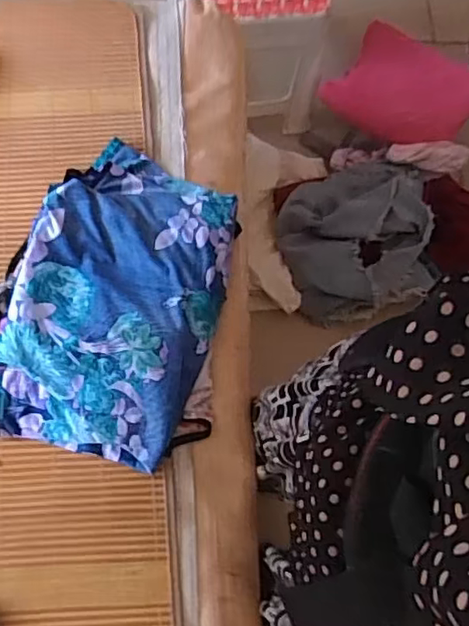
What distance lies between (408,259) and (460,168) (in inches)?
8.10

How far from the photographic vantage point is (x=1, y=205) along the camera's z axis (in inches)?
28.89

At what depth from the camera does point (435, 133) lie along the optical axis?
1.383 metres

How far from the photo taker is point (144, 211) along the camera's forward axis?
718 millimetres

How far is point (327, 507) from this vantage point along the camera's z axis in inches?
15.04

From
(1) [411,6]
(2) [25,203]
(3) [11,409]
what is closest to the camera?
(3) [11,409]

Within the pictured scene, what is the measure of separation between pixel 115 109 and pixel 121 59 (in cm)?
8.3

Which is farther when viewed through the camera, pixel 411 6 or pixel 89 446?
pixel 411 6

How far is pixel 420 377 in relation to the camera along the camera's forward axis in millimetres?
283

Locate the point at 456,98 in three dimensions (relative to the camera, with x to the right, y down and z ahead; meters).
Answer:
(0.445, -0.446, 1.380)

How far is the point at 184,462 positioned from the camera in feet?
2.193

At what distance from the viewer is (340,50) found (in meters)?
1.308

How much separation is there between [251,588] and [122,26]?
0.734 metres

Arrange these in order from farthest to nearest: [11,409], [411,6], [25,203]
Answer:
[411,6] > [25,203] > [11,409]

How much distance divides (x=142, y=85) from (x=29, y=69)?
0.517 ft

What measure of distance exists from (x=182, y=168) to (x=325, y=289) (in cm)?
54.4

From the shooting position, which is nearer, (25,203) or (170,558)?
(170,558)

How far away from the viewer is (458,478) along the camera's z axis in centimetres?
25.2

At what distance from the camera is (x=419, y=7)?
1.490 meters

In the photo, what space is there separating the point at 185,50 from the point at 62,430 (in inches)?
21.86

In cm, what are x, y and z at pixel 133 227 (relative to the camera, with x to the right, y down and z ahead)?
(-12.1, -9.9, 69.5)

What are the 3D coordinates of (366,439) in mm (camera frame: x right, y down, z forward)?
(76, 78, 391)
